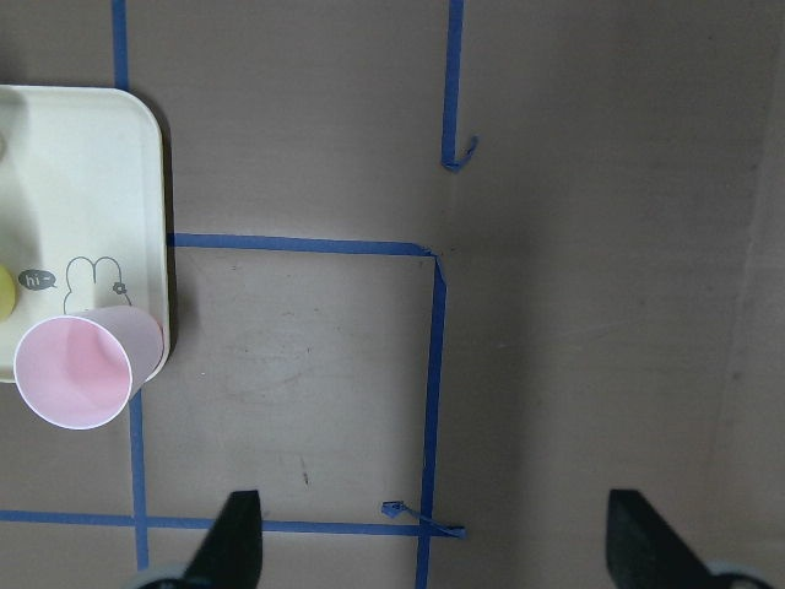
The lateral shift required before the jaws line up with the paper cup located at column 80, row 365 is 25.0 cm to the left.
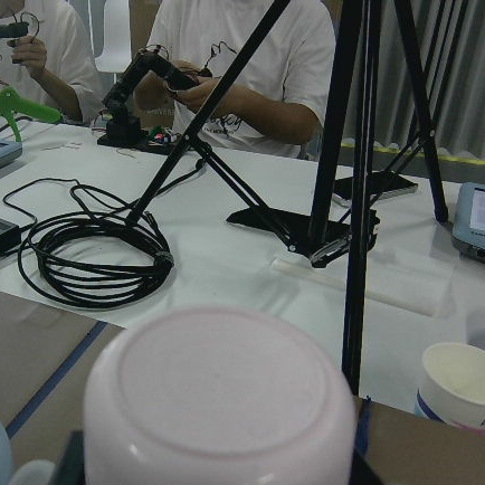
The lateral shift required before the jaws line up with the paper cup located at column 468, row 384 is 23.2 cm to the right.
